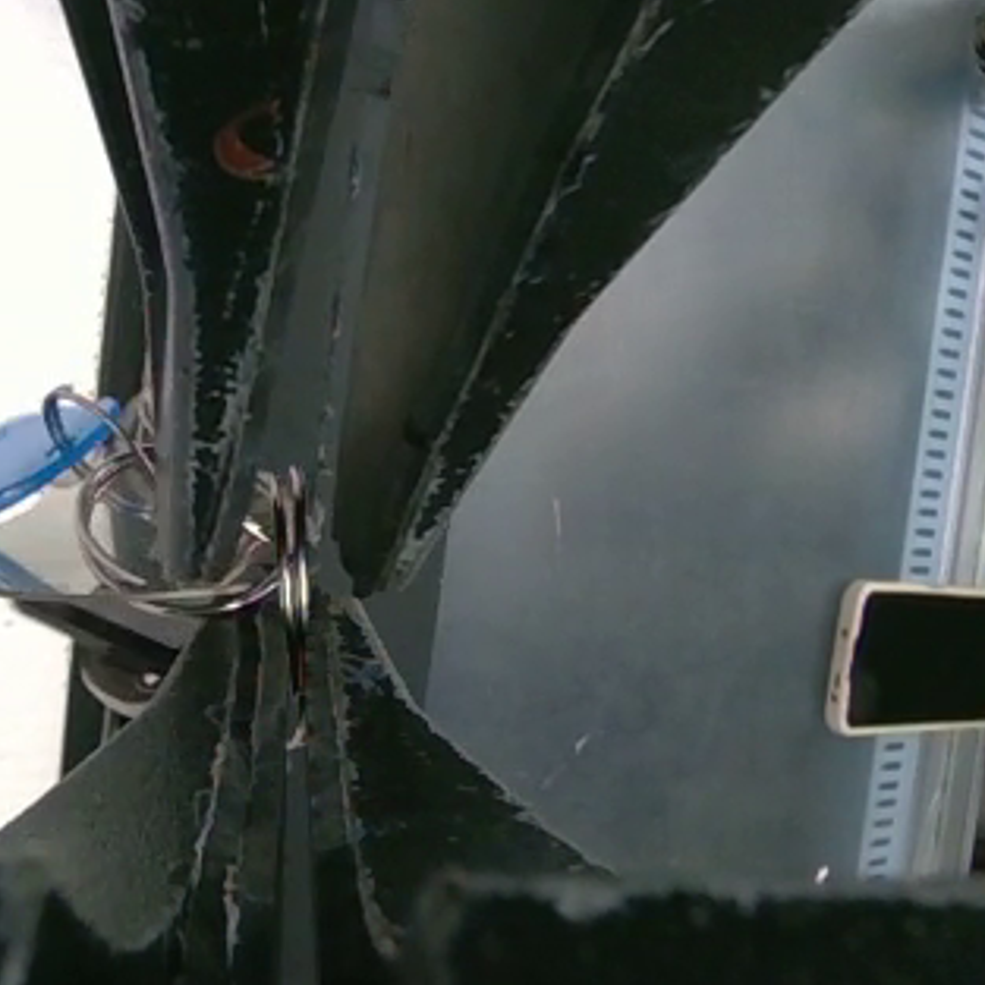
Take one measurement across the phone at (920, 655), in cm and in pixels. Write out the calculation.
Physical size ≈ 7.9 cm
Edge pixels: (920, 586), (920, 728)
Apparent size = 728 − 586 = 142 px
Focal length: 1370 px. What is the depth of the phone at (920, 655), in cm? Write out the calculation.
Distance from the camera = focal length × physical size ÷ apparent size = 1370 × 7.9 ÷ 142 = 76.2 cm
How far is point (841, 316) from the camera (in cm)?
67.6
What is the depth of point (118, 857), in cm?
7.7
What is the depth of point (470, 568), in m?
0.54
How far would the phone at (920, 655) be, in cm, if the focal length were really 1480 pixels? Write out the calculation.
Distance from the camera = focal length × physical size ÷ apparent size = 1480 × 7.9 ÷ 142 = 82.3 cm
